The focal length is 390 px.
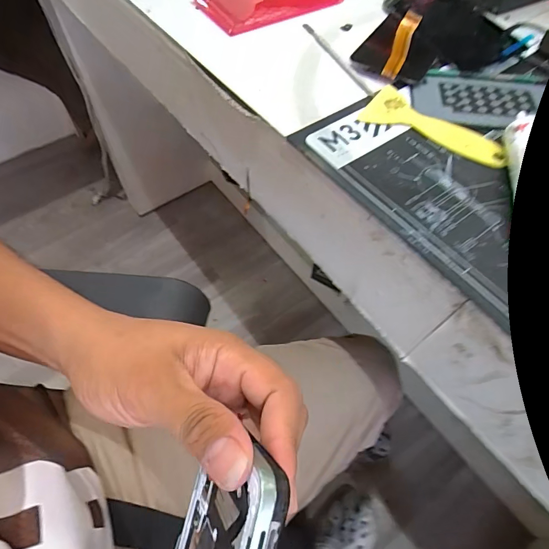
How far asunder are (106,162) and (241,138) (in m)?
0.965

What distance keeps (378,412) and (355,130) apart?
0.312 meters

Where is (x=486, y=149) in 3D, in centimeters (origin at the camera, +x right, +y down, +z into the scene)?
(17.3, -10.2, 31.5)

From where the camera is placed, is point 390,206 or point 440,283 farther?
point 390,206

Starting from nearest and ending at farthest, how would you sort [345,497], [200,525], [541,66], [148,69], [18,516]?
[200,525] < [18,516] < [541,66] < [148,69] < [345,497]

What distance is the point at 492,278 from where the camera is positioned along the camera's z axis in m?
0.251

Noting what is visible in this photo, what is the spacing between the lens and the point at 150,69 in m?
0.489

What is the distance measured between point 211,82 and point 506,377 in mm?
348

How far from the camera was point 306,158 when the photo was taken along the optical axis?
312 mm

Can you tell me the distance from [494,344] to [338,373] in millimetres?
220

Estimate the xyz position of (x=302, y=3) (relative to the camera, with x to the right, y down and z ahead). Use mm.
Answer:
(32, -311, 444)

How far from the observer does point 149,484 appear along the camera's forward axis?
0.339 m

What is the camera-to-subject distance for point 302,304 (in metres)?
1.134

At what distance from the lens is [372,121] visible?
0.331m

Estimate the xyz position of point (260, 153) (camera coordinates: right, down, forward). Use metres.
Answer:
(-0.013, -0.117, 0.375)

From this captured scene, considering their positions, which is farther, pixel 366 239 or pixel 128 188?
pixel 128 188

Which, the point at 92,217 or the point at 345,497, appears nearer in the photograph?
the point at 345,497

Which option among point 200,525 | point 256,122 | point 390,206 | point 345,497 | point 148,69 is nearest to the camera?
point 200,525

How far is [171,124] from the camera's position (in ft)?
3.425

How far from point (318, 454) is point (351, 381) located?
86mm

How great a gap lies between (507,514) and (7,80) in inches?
66.64

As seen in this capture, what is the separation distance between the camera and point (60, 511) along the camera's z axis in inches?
9.05

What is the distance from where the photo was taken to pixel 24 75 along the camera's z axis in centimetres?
110.5
